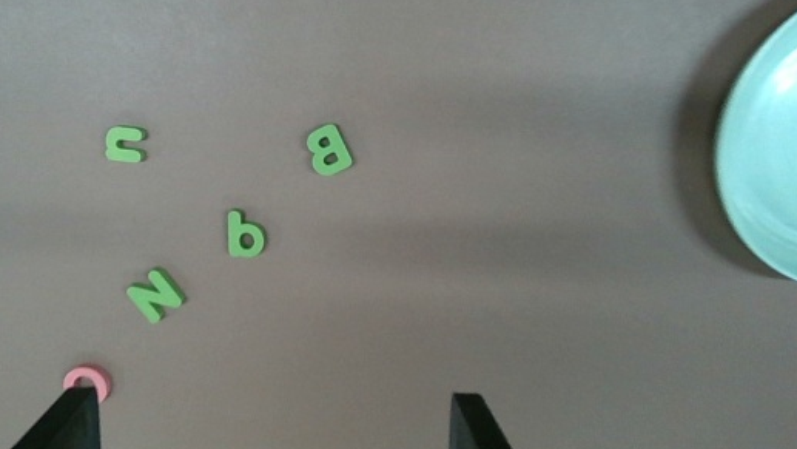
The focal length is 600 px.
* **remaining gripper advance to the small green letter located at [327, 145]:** 244 millimeters
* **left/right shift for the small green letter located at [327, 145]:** 20 millimeters to the right
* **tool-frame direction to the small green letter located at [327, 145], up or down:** up
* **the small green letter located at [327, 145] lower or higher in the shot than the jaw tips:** higher
